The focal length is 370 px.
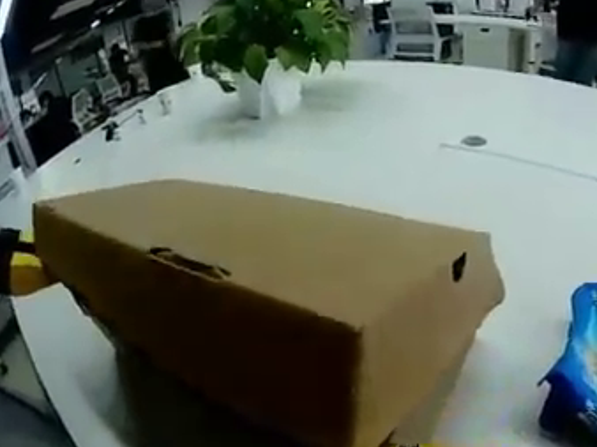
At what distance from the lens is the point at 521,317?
23.7cm

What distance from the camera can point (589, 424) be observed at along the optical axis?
13.4cm

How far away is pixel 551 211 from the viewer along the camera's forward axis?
333mm

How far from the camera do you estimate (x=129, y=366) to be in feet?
0.988

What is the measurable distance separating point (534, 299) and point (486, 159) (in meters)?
0.262

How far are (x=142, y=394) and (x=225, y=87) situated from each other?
0.775 meters

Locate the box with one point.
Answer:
[260,308]

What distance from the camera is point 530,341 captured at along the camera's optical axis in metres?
0.218

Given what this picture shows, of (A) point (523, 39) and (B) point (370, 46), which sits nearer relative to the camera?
(A) point (523, 39)

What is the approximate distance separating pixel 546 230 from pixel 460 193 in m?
0.112

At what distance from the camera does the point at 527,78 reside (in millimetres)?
807

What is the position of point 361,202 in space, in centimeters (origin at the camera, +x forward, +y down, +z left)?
(42.3, -2.5, -7.1)

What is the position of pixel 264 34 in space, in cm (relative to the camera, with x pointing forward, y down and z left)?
(66.5, -36.8, 8.9)

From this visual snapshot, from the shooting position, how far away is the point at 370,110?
705mm

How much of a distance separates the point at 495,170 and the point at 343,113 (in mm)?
361

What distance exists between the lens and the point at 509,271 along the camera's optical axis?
279 mm

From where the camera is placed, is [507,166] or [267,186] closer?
[507,166]

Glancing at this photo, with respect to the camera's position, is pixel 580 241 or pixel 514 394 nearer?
pixel 514 394
